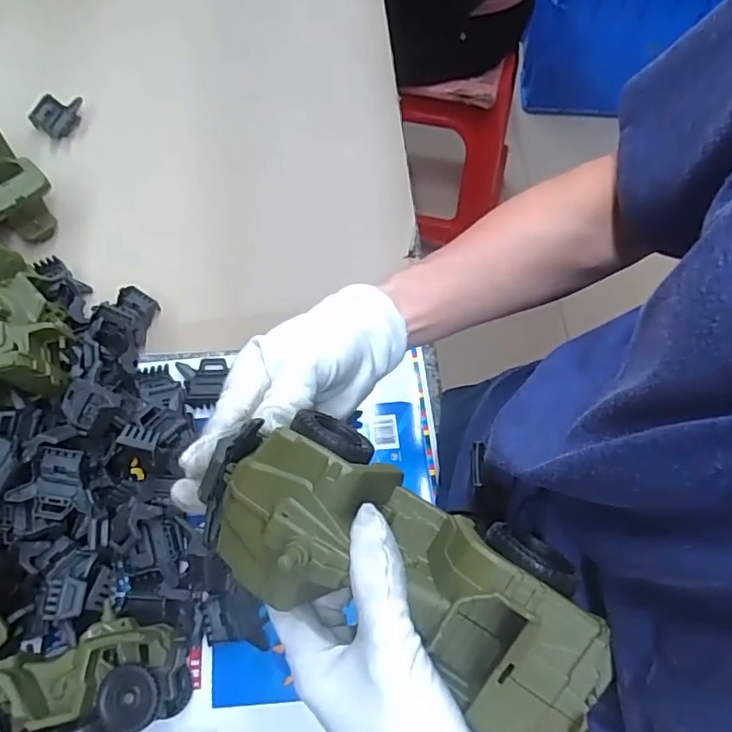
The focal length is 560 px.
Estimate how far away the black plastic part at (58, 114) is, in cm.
70.9
